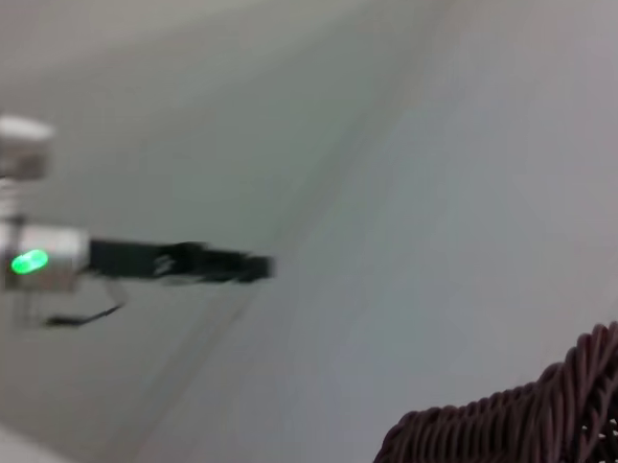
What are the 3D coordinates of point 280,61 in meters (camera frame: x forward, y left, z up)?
(0.741, 0.033, 0.200)

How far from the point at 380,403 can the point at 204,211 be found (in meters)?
0.306

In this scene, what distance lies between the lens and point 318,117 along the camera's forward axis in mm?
773

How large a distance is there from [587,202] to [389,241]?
21.0cm

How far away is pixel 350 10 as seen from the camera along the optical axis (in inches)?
29.24

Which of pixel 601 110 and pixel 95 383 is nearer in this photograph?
pixel 601 110

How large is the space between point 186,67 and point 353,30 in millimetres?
201

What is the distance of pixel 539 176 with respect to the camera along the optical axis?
0.671m

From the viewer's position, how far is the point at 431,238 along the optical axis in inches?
27.71

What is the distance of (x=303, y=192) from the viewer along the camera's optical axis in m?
0.791

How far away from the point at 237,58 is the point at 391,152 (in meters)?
0.209

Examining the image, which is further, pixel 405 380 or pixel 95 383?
pixel 95 383

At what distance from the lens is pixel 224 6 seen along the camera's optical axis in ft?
2.304

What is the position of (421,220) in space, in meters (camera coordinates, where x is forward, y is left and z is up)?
(0.714, -0.128, 0.013)

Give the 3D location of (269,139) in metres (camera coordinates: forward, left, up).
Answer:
(0.766, 0.048, 0.112)

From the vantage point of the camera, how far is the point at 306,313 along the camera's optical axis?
744 millimetres

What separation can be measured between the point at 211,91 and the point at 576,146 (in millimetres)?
403

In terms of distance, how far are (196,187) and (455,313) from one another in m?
0.334

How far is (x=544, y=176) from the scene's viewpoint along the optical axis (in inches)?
26.33

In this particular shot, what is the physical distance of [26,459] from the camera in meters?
0.692

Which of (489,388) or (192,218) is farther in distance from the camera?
(192,218)
